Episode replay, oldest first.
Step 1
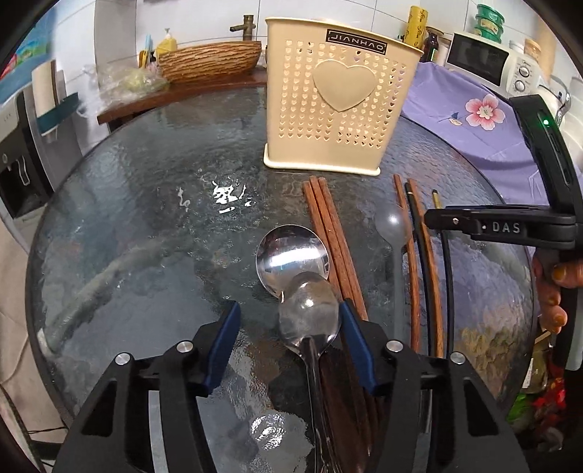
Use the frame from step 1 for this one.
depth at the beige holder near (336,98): 172 mm
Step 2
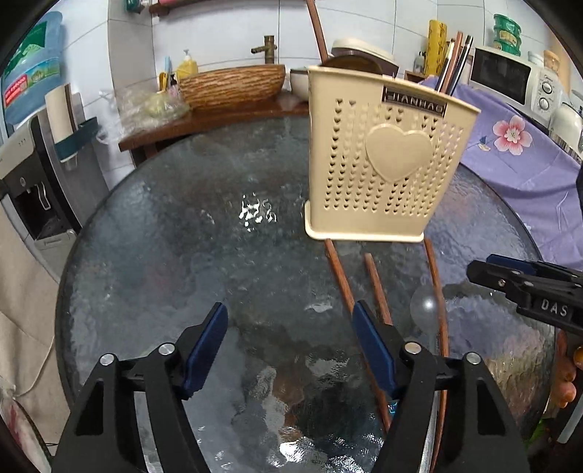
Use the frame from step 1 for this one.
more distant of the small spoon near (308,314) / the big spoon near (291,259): the big spoon
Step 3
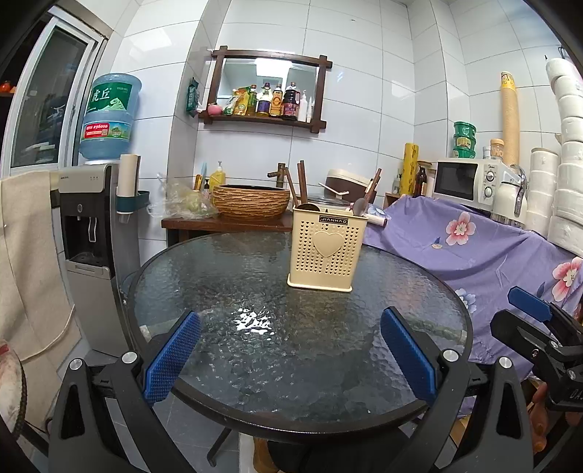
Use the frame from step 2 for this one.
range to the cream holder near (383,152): 152 mm
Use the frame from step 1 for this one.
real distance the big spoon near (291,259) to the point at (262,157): 162 mm
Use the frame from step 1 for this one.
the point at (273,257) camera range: 133 mm
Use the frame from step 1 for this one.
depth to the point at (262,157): 249 mm
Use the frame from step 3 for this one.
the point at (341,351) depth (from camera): 274 mm
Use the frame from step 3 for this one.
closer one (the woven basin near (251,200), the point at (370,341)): the point at (370,341)
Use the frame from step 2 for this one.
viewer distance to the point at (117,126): 524 mm
